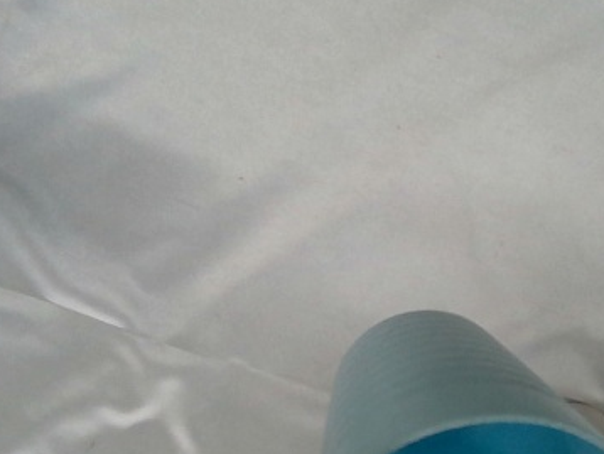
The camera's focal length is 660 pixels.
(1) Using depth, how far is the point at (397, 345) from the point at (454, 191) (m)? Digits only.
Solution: 0.246
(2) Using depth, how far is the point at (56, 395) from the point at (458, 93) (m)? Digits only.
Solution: 0.328
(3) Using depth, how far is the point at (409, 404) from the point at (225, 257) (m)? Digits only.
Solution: 0.292
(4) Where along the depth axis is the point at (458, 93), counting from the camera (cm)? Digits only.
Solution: 40.5
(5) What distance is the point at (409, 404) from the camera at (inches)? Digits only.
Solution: 5.6
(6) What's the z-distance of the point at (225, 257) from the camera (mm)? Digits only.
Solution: 425
